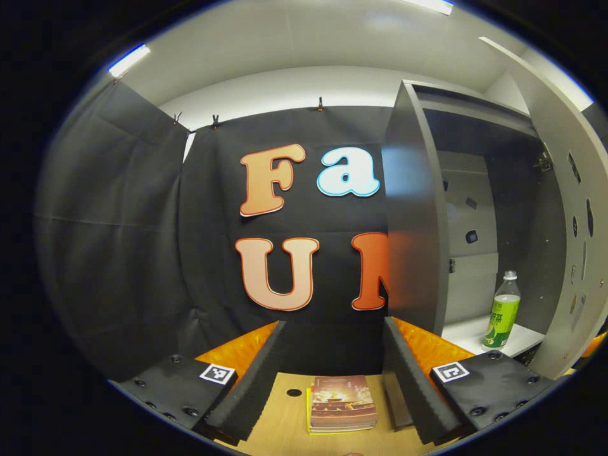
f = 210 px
Between pixel (182,212) and pixel (470,159), the one that comes first in depth is pixel (470,159).
The estimated depth of pixel (506,232) from the camera is fourteen inches.
Seen from the camera, pixel (325,268) lies at a depth of twenty-five inches.
